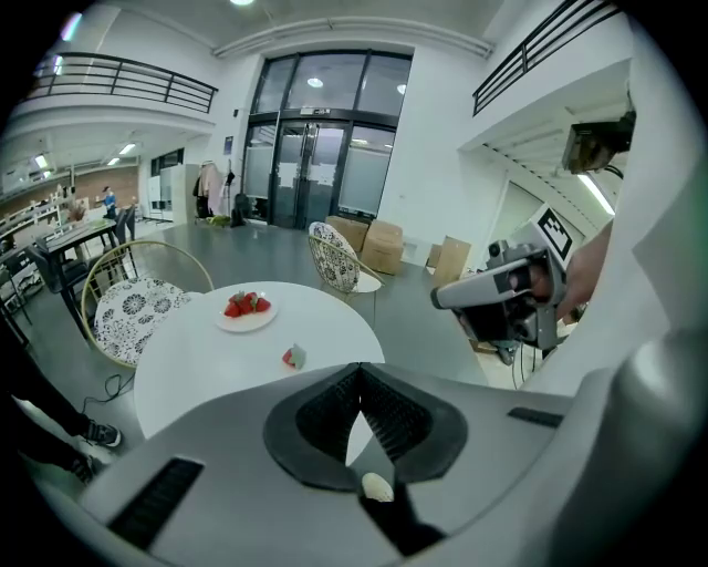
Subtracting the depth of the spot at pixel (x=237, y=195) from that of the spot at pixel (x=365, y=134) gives -0.52 metres.
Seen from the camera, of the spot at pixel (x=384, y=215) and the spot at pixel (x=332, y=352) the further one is the spot at pixel (x=384, y=215).
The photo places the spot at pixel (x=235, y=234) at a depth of 2.98 metres.
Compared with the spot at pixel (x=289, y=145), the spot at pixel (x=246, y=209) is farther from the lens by 0.58 metres.
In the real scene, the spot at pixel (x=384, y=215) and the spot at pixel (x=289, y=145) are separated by 2.71 metres, point to point.
